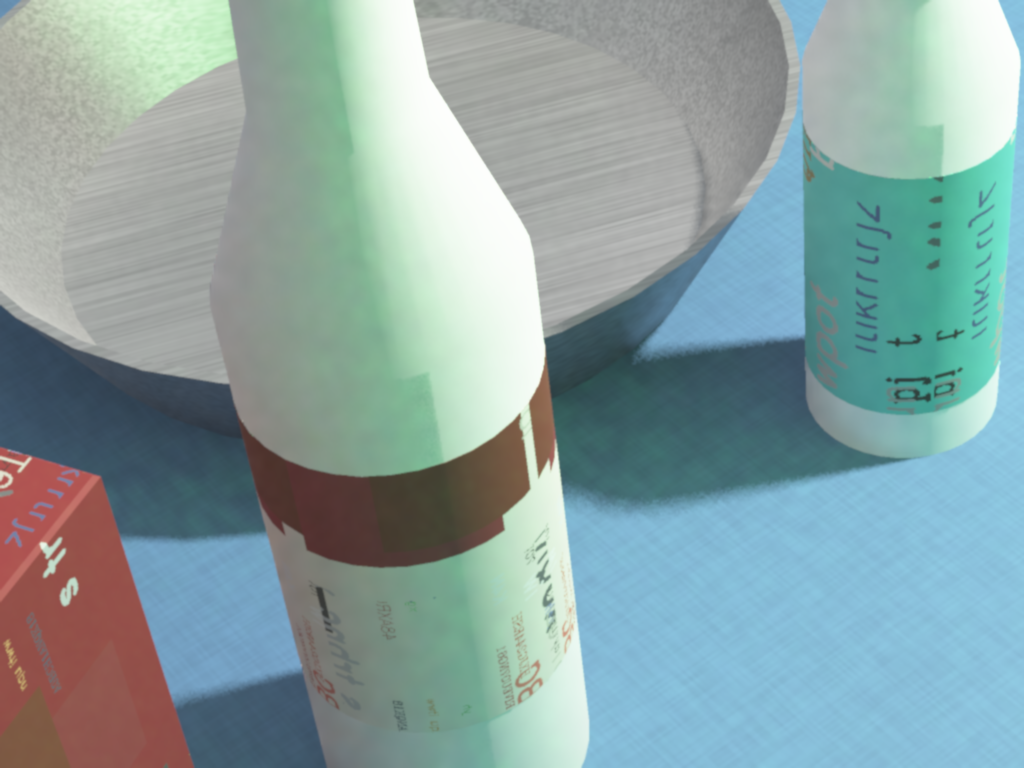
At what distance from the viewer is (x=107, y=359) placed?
542 mm

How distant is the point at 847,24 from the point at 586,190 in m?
0.163

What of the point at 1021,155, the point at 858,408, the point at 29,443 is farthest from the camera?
the point at 1021,155

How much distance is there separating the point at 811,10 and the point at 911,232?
0.692 ft

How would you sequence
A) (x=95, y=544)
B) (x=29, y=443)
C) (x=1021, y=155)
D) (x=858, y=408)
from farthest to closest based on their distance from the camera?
(x=1021, y=155) > (x=29, y=443) > (x=858, y=408) > (x=95, y=544)

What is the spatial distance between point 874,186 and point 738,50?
14.7 centimetres

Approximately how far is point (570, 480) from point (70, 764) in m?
0.209

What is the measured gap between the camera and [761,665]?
1.674 ft

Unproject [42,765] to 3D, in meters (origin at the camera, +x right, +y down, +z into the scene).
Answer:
(-0.077, 0.062, 0.366)

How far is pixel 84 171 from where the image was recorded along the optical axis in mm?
665

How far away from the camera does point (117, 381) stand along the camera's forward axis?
0.572 m

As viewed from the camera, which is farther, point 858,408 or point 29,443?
point 29,443

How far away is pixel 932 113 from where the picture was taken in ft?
1.583

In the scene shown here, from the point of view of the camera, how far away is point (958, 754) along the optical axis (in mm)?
487

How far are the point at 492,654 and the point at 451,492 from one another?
0.048 m

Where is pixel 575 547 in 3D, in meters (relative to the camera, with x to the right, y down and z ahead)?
(0.015, 0.040, 0.543)

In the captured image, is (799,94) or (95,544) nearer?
(95,544)

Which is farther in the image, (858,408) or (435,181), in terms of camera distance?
(858,408)

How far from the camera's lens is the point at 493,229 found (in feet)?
1.293

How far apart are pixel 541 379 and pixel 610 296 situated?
18.5cm

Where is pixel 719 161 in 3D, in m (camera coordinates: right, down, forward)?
(0.058, -0.063, 0.628)

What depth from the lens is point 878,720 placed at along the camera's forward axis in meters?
0.496

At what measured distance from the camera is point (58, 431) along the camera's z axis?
591 mm
